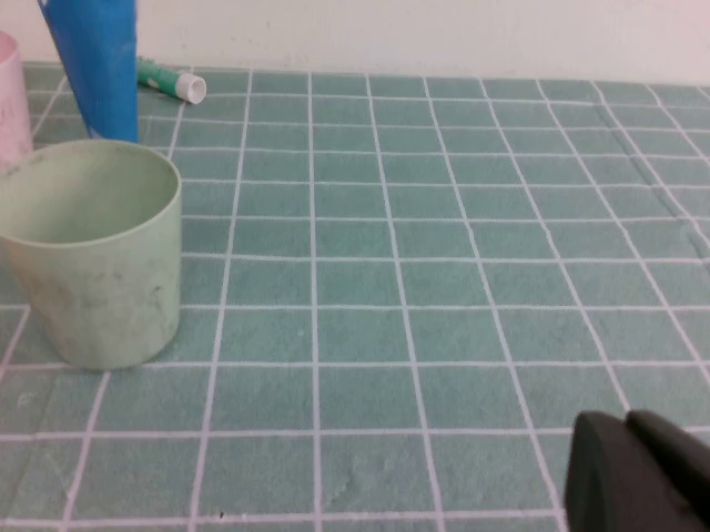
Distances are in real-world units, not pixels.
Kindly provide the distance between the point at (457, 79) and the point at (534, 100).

I get 0.069 meters.

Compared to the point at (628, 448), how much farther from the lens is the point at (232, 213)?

0.324 meters.

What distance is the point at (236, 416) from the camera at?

Its depth is about 0.304 meters.

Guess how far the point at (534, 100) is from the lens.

Estimated at 0.569 meters.

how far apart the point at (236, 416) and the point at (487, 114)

Roughly 0.349 meters in a straight line.

